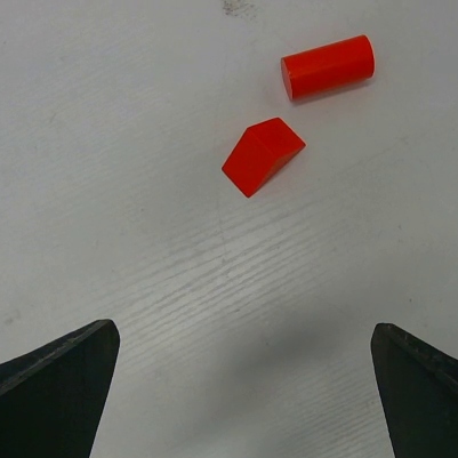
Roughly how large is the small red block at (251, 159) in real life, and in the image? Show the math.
Physical size: about 4.5 cm
Endpoints: (230, 179), (287, 127)
Size in the image = sqrt((287 - 230)^2 + (179 - 127)^2) = 77 px
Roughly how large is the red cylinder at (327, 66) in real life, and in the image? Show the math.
Physical size: about 5.2 cm
Endpoints: (283, 80), (372, 54)
Size in the image = sqrt((372 - 283)^2 + (80 - 54)^2) = 93 px
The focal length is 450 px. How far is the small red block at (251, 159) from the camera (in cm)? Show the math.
Distance from the camera = focal length * physical size / size in the image = 450 * 4.5 / 77 = 26.3 cm
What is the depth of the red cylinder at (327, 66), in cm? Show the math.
Distance from the camera = focal length * physical size / size in the image = 450 * 5.2 / 93 = 25.2 cm
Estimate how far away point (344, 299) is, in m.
0.27
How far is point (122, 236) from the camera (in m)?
0.27
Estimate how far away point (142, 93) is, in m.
0.27
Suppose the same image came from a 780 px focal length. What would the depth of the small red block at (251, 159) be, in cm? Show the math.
Distance from the camera = focal length * physical size / size in the image = 780 * 4.5 / 77 = 45.6 cm
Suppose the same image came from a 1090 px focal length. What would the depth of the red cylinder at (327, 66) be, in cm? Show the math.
Distance from the camera = focal length * physical size / size in the image = 1090 * 5.2 / 93 = 60.9 cm
